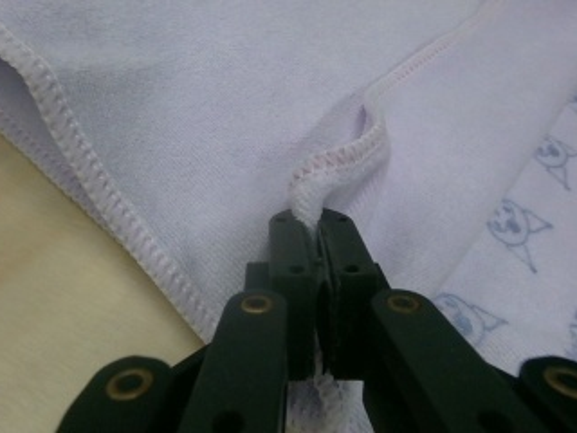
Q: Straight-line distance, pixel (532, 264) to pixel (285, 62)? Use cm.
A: 14.2 centimetres.
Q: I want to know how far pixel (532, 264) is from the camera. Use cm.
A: 17.6 centimetres.
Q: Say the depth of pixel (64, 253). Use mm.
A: 137 millimetres.
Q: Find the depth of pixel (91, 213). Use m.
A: 0.136 metres.
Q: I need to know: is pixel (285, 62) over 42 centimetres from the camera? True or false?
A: False.
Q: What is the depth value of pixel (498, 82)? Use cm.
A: 21.7 centimetres.
